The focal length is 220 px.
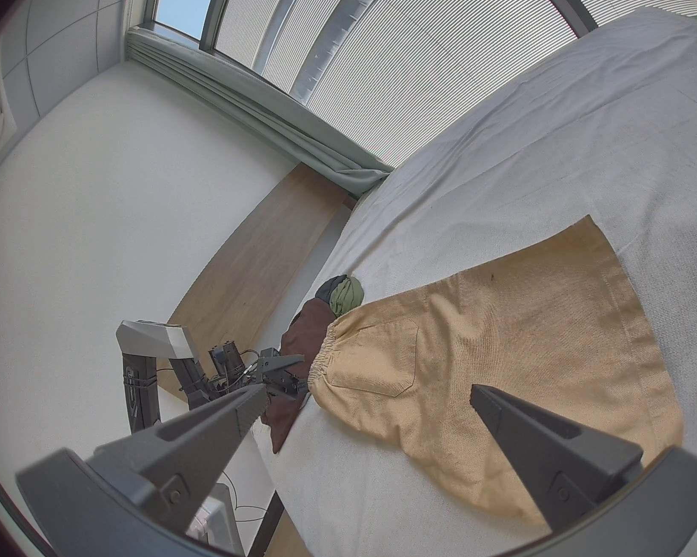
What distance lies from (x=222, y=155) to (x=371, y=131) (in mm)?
904

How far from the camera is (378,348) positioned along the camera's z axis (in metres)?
0.339

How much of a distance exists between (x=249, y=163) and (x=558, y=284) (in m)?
1.520

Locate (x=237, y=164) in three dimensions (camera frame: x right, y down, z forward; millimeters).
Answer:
(-684, -685, 1180)

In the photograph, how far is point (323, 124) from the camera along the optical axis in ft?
3.596

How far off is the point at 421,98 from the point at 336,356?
1220 mm

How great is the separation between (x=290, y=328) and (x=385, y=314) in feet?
1.288

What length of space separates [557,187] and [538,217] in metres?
0.059

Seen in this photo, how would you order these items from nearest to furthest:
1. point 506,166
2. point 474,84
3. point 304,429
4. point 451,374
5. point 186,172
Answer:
point 451,374
point 506,166
point 304,429
point 474,84
point 186,172

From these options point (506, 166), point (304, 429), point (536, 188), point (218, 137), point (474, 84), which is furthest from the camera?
point (218, 137)

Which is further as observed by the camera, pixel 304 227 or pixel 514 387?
pixel 304 227

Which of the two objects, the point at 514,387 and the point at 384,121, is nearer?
the point at 514,387

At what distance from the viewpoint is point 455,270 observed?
0.324 m

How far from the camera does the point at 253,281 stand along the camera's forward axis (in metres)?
1.031

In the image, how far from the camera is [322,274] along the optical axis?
102.2 centimetres

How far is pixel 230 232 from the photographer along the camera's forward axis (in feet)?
3.515

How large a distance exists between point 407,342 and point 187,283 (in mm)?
1037

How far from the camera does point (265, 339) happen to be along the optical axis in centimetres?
99.6

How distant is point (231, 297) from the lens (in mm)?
964

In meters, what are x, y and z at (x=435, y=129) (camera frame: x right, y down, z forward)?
(0.449, -0.797, 0.985)

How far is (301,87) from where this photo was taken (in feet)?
3.312

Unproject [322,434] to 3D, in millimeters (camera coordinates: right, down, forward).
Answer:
(-53, 290, 362)

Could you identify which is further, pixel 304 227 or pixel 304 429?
pixel 304 227
